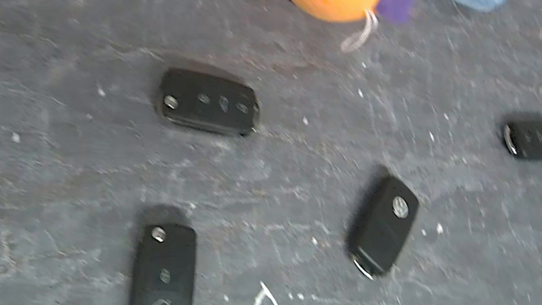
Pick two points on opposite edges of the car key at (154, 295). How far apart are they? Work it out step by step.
Actual size ≈ 3.3 cm
Opposite edges: (130, 293), (191, 299)
Size in pixels = √((191 − 130)² + (299 − 293)²) = 61 px
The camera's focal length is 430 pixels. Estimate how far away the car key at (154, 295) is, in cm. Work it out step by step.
Depth = focal length × actual size / size in pixels = 430 × 3.3 / 61 = 23.3 cm
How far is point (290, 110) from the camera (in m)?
0.31
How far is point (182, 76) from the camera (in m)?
0.27
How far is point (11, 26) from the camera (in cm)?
26.0
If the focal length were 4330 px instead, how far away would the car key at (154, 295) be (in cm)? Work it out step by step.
Depth = focal length × actual size / size in pixels = 4330 × 3.3 / 61 = 234.2 cm
